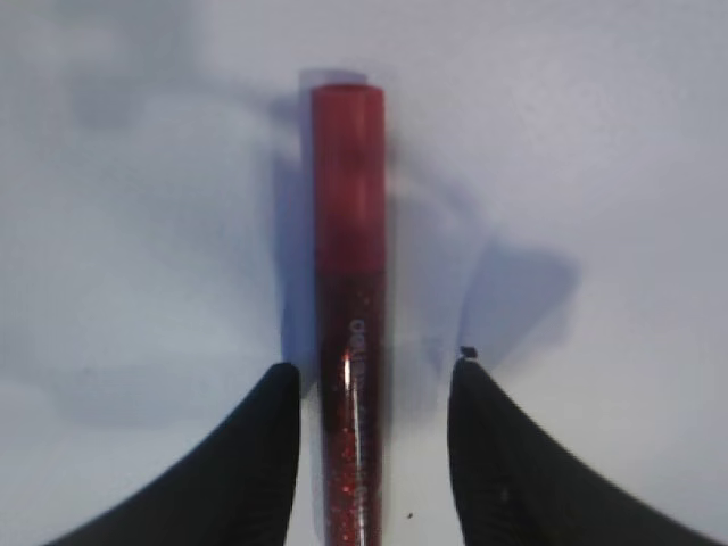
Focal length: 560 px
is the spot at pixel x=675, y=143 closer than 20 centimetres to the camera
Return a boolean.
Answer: true
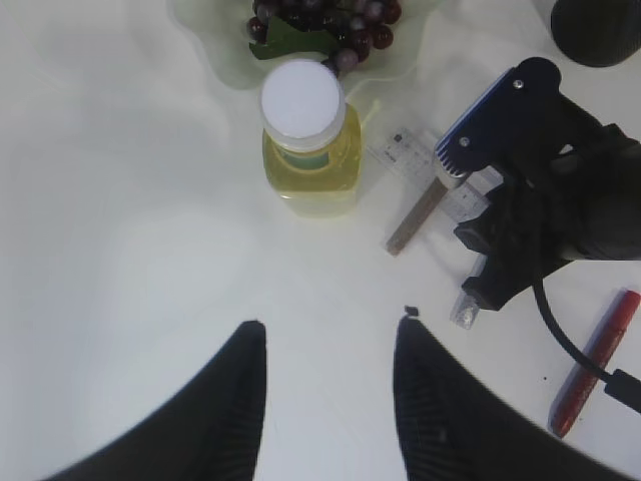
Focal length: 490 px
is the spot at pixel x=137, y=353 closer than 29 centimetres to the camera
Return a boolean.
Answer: false
